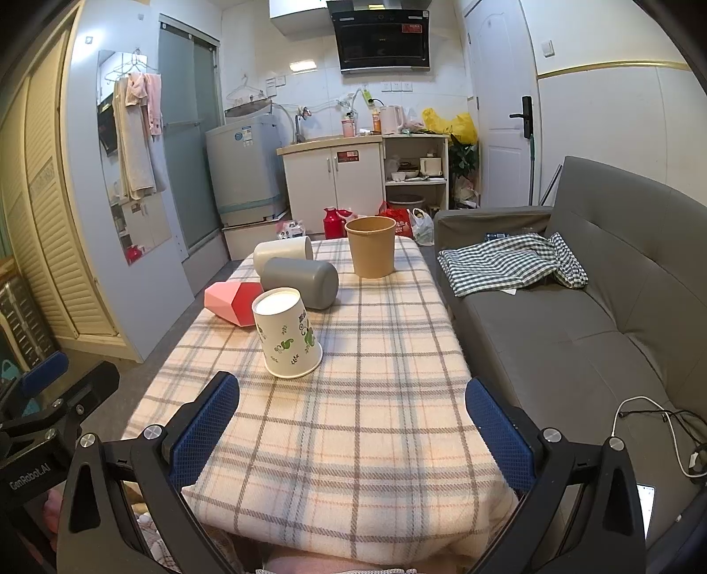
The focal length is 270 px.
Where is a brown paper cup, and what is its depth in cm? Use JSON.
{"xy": [369, 247], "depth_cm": 43.9}
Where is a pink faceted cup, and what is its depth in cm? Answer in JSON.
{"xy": [230, 302], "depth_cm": 34.0}
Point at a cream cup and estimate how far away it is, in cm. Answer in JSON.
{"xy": [281, 250], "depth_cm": 46.8}
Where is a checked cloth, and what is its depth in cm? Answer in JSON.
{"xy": [508, 262], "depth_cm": 81.9}
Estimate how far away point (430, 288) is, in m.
0.42
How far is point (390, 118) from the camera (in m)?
1.69
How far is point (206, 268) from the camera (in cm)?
175.7
